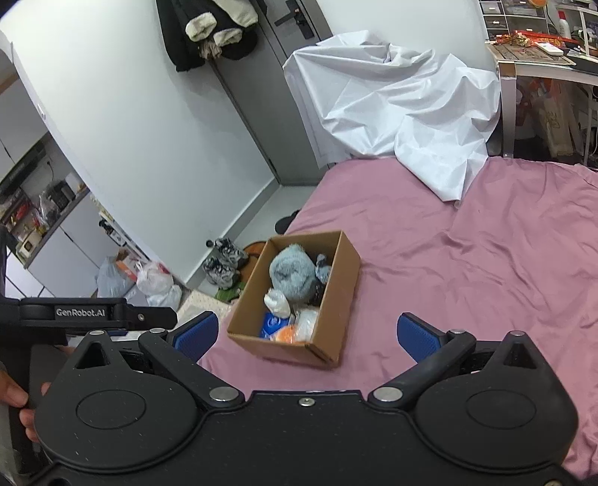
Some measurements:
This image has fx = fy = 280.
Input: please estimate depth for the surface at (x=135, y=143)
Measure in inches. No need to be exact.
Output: 44 inches
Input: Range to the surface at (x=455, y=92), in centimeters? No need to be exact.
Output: 58 centimeters
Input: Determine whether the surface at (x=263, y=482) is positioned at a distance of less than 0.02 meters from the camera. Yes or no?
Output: no
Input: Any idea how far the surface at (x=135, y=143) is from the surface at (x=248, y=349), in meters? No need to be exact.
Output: 1.23 meters
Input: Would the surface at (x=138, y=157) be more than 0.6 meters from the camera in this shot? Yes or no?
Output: yes
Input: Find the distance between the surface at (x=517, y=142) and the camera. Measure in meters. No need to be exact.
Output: 0.78 meters
